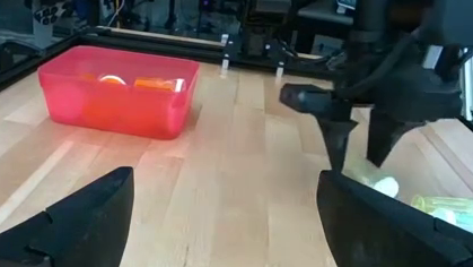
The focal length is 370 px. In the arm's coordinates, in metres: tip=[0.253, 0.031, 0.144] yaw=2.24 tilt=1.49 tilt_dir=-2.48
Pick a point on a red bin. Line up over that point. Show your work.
Red bin: at (116, 91)
Going straight down, the gripper lands: below the picture
Offset right in the picture: about -0.089 m
Offset up in the picture: about 0.301 m
Picture right, in the arm's axes = (cos(yaw), sin(yaw)) = (cos(2.24), sin(2.24)) = (-0.620, 0.784)
Picture up, in the arm's axes = (-sin(yaw), cos(yaw)) = (-0.784, -0.620)
Move = offset right * picture right + offset up * picture up = -0.089 * (-0.620, 0.784) + 0.301 * (-0.784, -0.620) = (-0.181, -0.256) m
Target = tip + move = (0.253, 0.031) + (-0.181, -0.256) = (0.072, -0.225) m
Distance to move = sqrt((-0.181)^2 + (-0.256)^2) = 0.314 m
Lined up already (within 0.02 m)? 0.314 >= 0.02, so no
